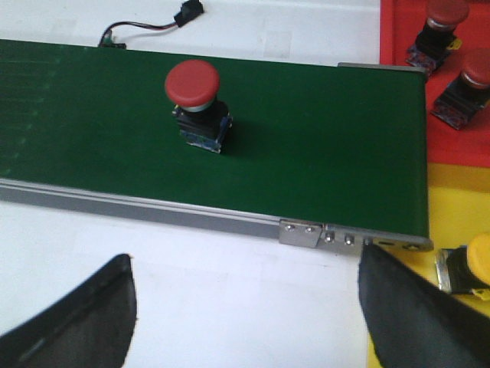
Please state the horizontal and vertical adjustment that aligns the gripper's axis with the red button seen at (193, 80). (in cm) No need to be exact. left by 4cm, up by 4cm
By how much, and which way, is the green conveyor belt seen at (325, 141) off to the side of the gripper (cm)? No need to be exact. right by 6cm
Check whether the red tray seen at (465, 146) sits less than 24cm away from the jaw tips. no
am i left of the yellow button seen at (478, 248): yes
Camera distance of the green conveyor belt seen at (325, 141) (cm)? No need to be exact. approximately 32cm
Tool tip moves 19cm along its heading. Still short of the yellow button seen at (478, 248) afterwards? no
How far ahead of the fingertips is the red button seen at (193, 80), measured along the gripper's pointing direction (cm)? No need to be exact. approximately 17cm
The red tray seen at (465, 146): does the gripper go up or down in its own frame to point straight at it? down
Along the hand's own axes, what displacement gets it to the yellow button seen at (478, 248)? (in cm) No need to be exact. right by 16cm, down by 7cm, forward by 13cm
